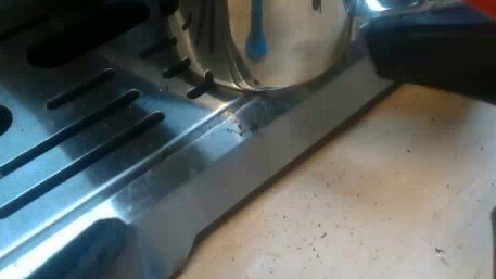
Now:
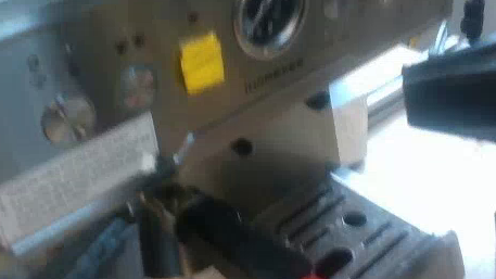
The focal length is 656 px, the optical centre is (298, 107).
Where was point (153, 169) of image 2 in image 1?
out of view
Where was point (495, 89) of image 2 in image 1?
out of view
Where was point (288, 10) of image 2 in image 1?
out of view
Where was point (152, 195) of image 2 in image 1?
out of view
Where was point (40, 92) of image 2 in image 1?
out of view
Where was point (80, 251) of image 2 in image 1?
on the gripper
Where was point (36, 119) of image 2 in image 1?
out of view
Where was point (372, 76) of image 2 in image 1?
out of view
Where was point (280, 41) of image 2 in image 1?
out of view
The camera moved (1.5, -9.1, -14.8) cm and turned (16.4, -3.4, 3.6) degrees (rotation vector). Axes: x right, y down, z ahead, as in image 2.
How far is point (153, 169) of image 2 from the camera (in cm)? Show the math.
In image 1: out of view, so can't triangulate
Depth by eye ~ 28.5 cm
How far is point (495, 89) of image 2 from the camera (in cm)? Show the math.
In image 1: out of view, so can't triangulate
Depth by eye ~ 23.7 cm
